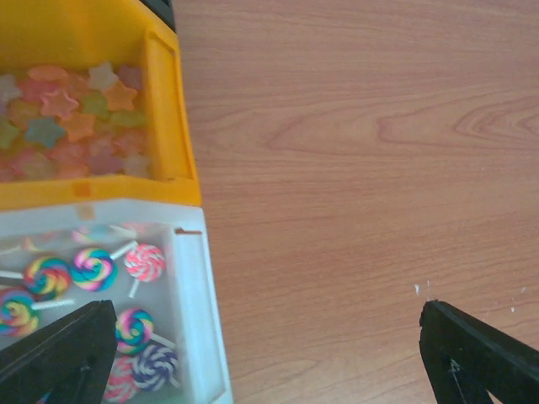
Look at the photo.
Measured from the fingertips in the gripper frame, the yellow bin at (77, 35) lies 11.6 cm to the left, 8.1 cm up and 14.9 cm forward.
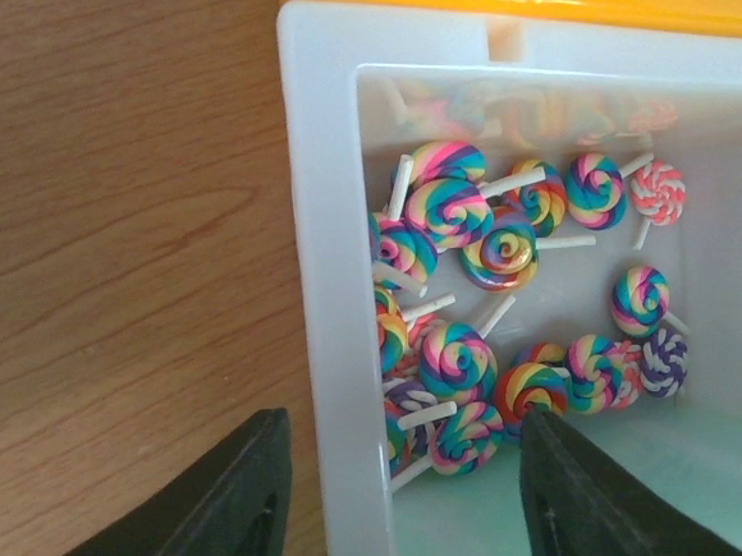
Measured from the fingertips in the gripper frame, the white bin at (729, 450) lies 10.0 cm to the right, 4.7 cm down and 4.3 cm forward.
